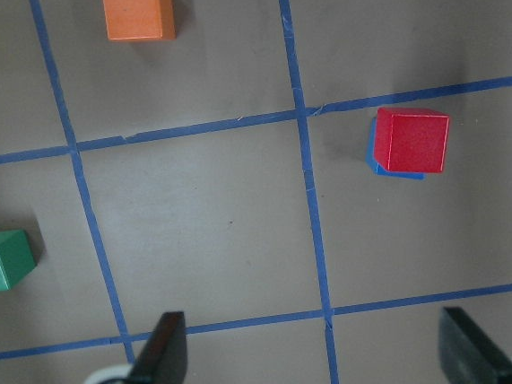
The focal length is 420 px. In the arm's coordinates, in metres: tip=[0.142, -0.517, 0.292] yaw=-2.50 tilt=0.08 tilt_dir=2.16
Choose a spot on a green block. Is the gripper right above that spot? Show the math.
Green block: at (13, 263)
Going straight down, the gripper lands at: (291, 170)
Gap right in the picture ≈ -0.297 m
Gap up in the picture ≈ -0.087 m
Picture right, in the arm's axes = (cos(yaw), sin(yaw)) = (cos(-2.50), sin(-2.50)) = (-0.801, -0.598)
Picture up, in the arm's axes = (-sin(yaw), cos(yaw)) = (0.598, -0.801)
Move = gap right · picture right + gap up · picture up = -0.297 · (-0.801, -0.598) + (-0.087) · (0.598, -0.801) = (0.186, 0.247) m
New position = tip + move = (0.142, -0.517) + (0.186, 0.247) = (0.328, -0.270) m
Length of the move = √(0.186² + 0.247²) = 0.309 m
Lined up (within 0.02 m)? 0.309 ≥ 0.02, so no
